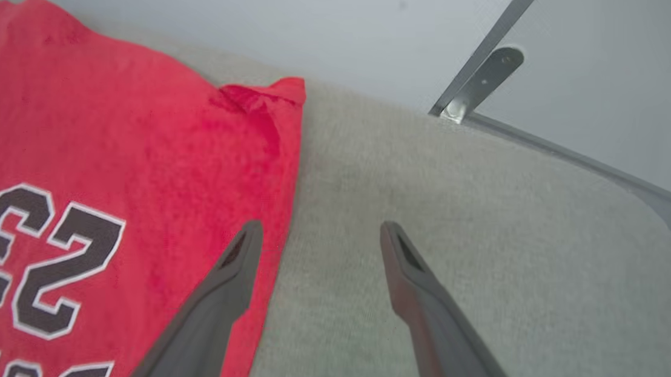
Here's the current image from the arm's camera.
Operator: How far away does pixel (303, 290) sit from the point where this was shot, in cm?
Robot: 20.7 cm
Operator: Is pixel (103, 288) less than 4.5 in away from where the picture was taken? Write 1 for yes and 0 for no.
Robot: 0
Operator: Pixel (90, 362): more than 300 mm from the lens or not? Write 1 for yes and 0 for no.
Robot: 0
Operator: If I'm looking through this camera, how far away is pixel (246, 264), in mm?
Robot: 91 mm
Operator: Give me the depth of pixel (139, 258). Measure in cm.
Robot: 19.3 cm
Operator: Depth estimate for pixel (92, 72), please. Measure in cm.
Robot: 22.9 cm
